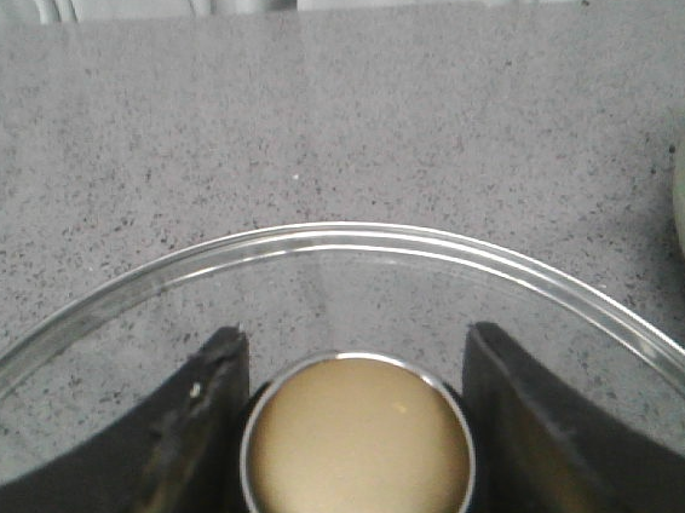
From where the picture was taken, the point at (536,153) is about 289mm away.
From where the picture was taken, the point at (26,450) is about 176mm away.
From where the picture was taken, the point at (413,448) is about 99mm away.
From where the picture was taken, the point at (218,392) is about 94mm away.
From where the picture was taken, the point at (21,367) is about 197mm away.
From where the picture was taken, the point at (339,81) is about 346mm away.
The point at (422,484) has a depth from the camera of 95mm.
